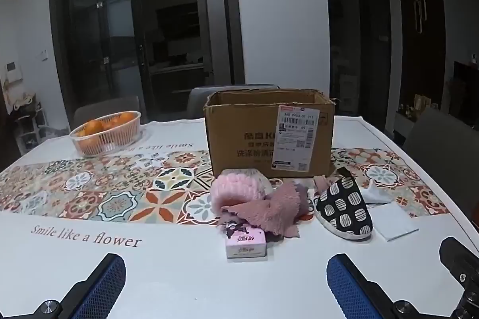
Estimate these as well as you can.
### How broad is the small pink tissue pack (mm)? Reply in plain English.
51 mm, roughly.

